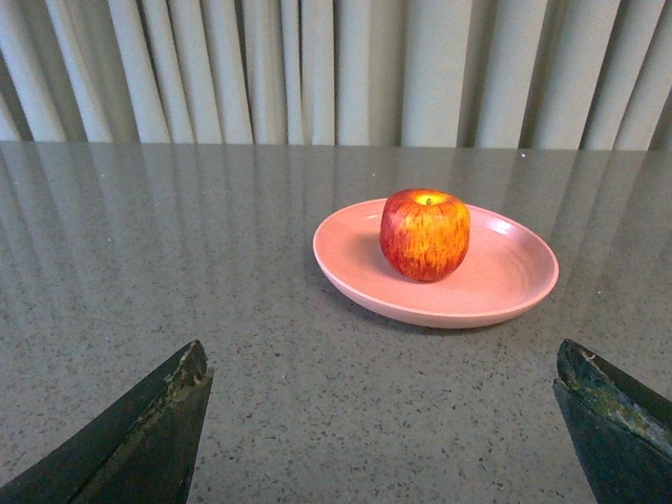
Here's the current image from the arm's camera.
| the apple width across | 0.067 meters |
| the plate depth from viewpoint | 0.329 meters |
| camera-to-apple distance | 0.300 meters |
